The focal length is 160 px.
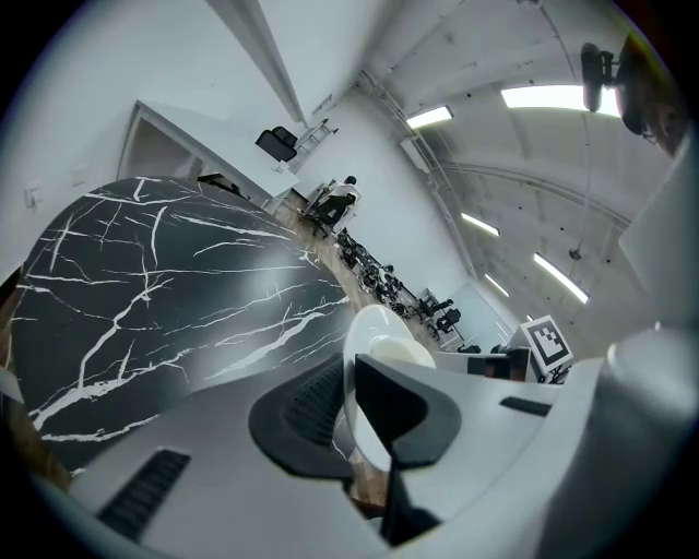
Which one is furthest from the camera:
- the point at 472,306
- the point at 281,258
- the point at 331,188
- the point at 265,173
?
the point at 472,306

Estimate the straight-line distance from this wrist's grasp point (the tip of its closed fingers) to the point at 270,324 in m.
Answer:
0.25

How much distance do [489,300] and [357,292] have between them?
5.82 m

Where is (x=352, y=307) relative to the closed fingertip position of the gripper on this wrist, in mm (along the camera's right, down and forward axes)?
(9, 64, 497)

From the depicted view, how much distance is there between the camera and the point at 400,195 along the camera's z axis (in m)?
4.28

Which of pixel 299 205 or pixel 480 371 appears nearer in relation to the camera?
pixel 480 371

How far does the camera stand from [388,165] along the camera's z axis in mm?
3783

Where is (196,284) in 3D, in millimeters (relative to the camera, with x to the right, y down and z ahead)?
(-261, 15, 225)

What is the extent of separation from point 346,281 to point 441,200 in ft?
12.25

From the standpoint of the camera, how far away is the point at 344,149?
3.42 metres

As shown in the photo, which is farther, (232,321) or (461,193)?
(461,193)

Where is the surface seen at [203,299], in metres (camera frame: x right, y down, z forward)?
(-0.240, 0.040, 0.223)

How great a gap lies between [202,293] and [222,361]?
122mm

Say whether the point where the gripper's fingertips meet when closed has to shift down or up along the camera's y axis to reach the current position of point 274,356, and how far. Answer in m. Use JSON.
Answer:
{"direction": "down", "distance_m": 0.089}

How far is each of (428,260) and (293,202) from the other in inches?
190.16

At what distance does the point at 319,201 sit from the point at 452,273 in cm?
606.5

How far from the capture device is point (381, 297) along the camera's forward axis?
3.33 m

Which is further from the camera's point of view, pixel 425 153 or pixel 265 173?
pixel 425 153

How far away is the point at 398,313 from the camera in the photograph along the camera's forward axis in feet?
11.61

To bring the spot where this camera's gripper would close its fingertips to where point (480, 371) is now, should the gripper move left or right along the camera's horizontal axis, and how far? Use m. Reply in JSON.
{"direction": "right", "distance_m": 0.133}

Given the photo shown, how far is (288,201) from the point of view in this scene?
3136 mm

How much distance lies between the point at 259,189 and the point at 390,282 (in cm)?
426.4

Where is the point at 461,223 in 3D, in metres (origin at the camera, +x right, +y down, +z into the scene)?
(3.673, -1.708, 4.571)

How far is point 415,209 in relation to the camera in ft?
14.90

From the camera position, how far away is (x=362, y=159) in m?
3.63

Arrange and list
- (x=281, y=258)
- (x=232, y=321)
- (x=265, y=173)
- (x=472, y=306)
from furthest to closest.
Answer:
(x=472, y=306)
(x=265, y=173)
(x=281, y=258)
(x=232, y=321)

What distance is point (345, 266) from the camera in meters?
3.08
